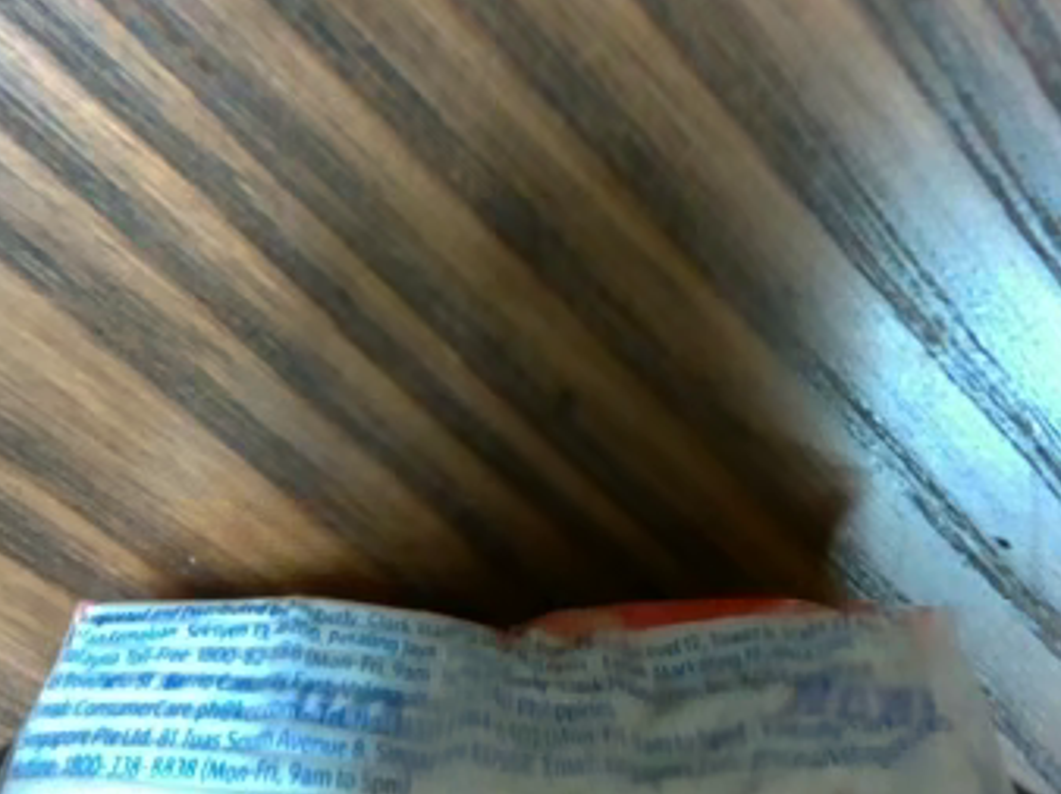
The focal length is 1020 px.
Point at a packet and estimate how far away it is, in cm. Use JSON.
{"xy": [340, 764], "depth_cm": 6.3}
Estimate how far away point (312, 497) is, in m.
0.08
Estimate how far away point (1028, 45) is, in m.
0.06
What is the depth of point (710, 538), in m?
0.08
